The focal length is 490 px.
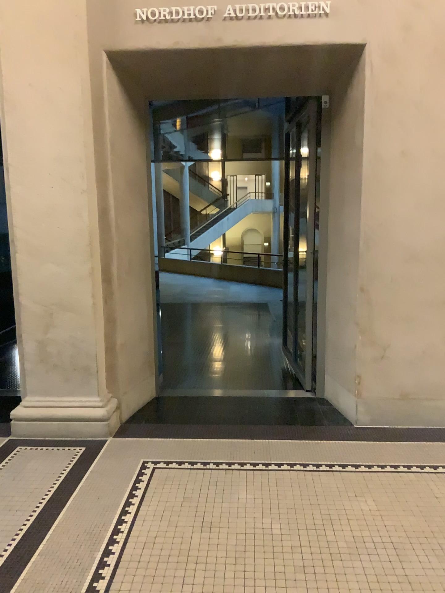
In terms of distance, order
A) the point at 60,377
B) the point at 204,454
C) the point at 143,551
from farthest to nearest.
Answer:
the point at 60,377, the point at 204,454, the point at 143,551

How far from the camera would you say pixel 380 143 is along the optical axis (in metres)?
3.40

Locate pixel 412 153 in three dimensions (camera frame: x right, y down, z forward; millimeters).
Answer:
(1314, -944, 3391)

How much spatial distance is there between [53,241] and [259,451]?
80.1 inches

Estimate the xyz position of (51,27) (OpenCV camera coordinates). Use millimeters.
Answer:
(-1128, -1735, 3260)

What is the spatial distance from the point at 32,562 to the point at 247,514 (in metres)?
1.06

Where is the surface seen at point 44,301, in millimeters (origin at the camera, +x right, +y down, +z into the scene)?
(-1277, 80, 3547)

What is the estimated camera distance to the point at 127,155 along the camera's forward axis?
3.77 meters

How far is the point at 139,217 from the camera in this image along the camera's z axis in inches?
153

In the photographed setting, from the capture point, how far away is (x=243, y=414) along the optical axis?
12.9ft

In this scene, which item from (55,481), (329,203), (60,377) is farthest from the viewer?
(329,203)

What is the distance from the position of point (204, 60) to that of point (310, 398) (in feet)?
9.37

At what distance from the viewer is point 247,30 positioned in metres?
3.35

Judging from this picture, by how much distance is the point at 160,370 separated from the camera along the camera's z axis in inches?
196

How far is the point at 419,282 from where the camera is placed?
11.6 feet

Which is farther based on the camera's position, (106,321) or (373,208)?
(106,321)

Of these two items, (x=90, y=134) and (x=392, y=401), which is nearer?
(x=90, y=134)

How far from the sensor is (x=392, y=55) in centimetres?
332

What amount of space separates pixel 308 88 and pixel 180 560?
339 cm

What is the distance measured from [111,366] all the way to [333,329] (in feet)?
5.96

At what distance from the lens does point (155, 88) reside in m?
3.86

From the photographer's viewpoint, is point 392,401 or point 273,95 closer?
point 392,401

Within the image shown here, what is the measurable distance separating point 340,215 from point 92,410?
7.85ft
